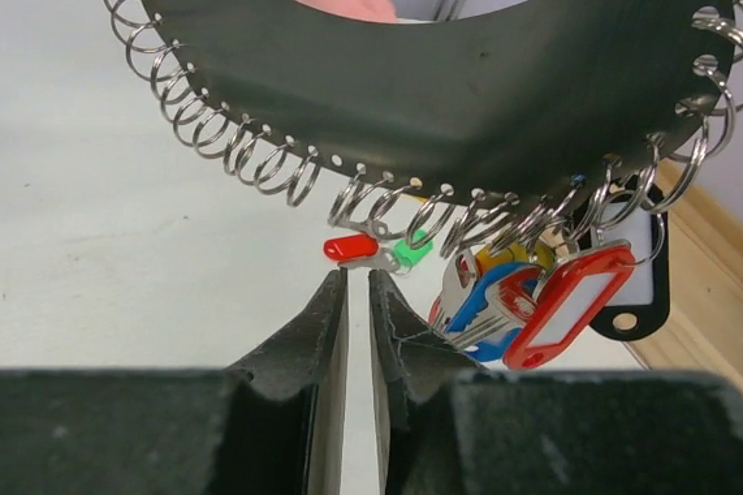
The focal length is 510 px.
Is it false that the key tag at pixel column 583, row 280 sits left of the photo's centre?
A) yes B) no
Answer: A
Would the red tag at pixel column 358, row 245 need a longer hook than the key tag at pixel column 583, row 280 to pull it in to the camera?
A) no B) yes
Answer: B
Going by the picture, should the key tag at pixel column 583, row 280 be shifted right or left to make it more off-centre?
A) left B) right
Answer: B
